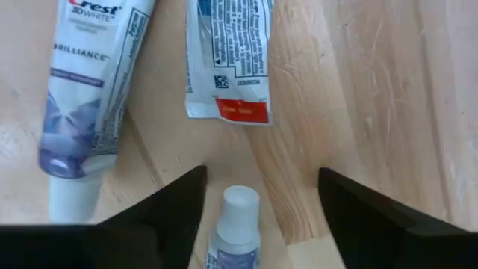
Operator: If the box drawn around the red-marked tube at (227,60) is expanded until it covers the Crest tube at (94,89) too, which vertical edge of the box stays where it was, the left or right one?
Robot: right
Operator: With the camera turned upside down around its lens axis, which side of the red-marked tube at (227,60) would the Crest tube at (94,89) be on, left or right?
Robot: right
